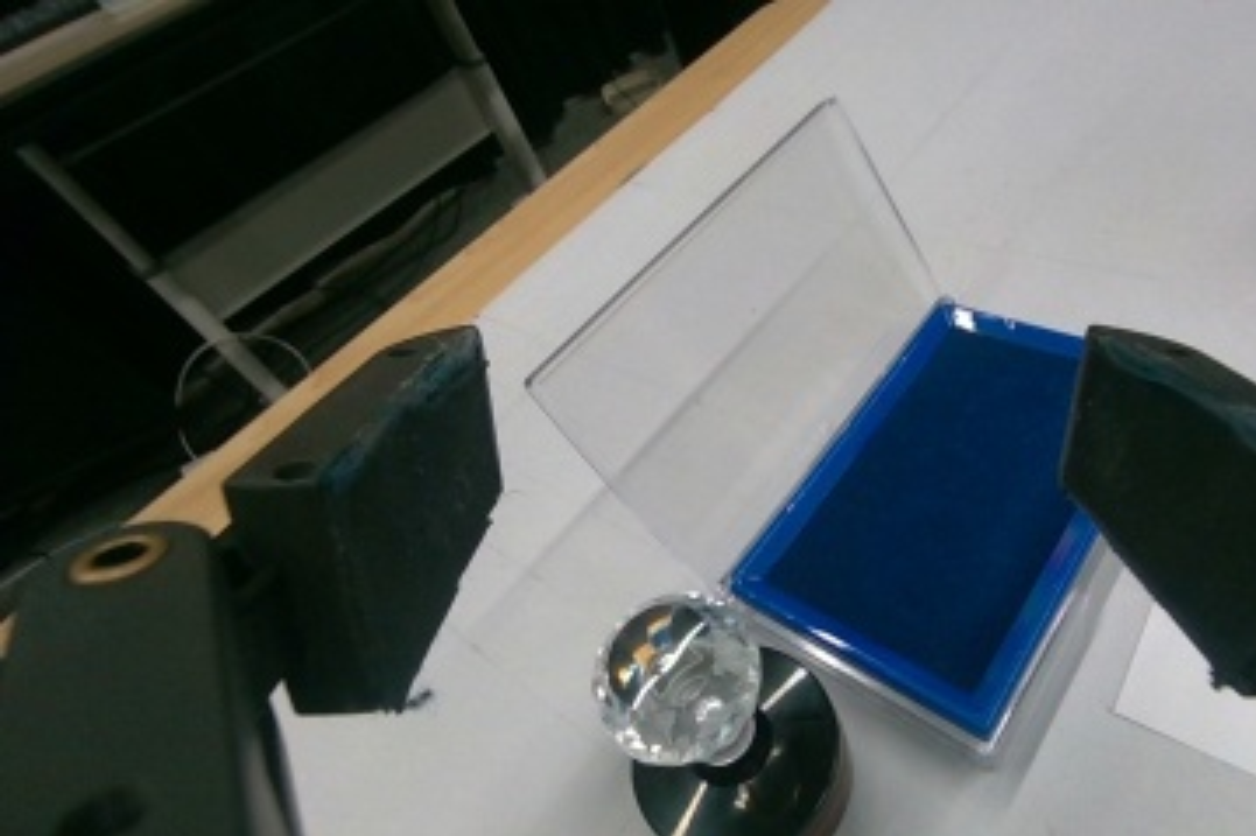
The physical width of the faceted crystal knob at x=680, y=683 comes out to 1.3 inches.
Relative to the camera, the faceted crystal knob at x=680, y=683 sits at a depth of 5.7 inches.
